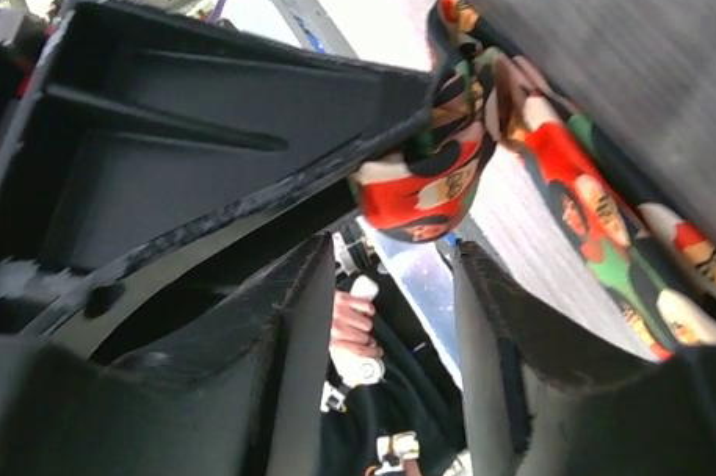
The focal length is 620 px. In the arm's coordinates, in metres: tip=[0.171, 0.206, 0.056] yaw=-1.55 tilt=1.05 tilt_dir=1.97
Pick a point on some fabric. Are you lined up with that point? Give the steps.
Fabric: at (672, 284)
Spot straight below the gripper: (425, 231)
Gap right in the picture ≈ 0.041 m
Gap up in the picture ≈ 0.025 m, after correcting for the viewing angle (in raw pixels, the point is below the landing spot)
Picture right, in the arm's axes = (cos(yaw), sin(yaw)) = (cos(-1.55), sin(-1.55)) = (0.021, -1.000)
Picture up, in the arm's axes = (-sin(yaw), cos(yaw)) = (1.000, 0.021)
Move = gap right × picture right + gap up × picture up = 0.041 × (0.021, -1.000) + 0.025 × (1.000, 0.021) = (0.026, -0.040) m
Target = tip + move = (0.171, 0.206) + (0.026, -0.040) = (0.197, 0.166) m
Length of the move = √(0.026² + (-0.040)²) = 0.048 m
Lined up (within 0.02 m)? 0.048 ≥ 0.02, so no
